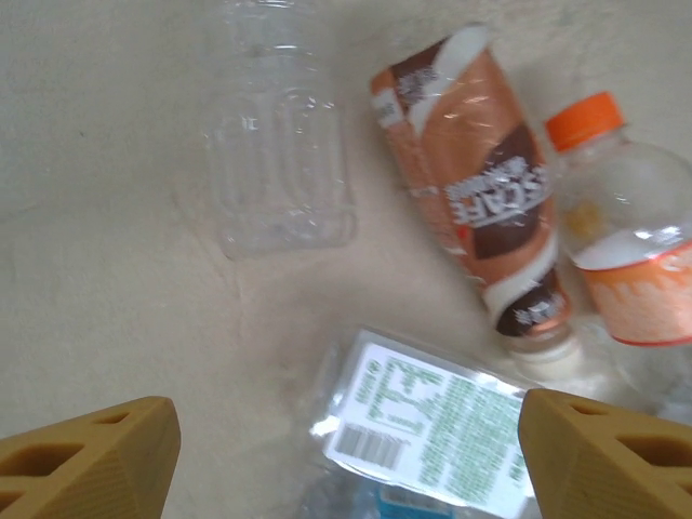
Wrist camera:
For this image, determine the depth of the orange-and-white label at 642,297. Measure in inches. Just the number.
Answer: 7.3
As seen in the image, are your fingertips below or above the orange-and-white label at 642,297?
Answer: below
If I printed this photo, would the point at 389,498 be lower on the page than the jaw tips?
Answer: yes
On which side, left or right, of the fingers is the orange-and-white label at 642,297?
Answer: right
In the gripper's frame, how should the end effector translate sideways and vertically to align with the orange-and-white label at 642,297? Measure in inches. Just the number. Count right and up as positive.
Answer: (5.2, -1.0)
